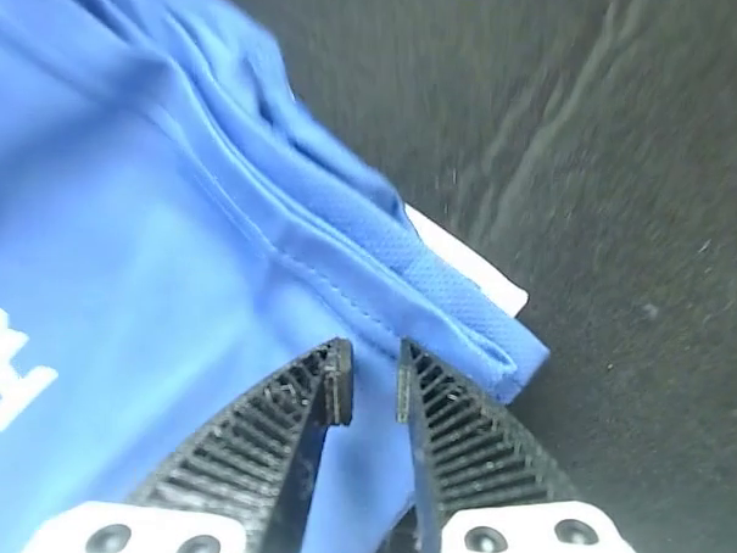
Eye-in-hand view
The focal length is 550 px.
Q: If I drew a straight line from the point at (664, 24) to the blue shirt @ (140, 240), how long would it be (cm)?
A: 16.8
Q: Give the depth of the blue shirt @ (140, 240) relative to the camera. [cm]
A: 16.9
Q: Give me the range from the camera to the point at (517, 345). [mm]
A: 143
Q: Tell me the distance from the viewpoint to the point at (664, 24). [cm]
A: 16.1
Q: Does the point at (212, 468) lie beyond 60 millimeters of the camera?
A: Yes.
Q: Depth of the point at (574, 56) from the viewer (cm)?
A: 16.5
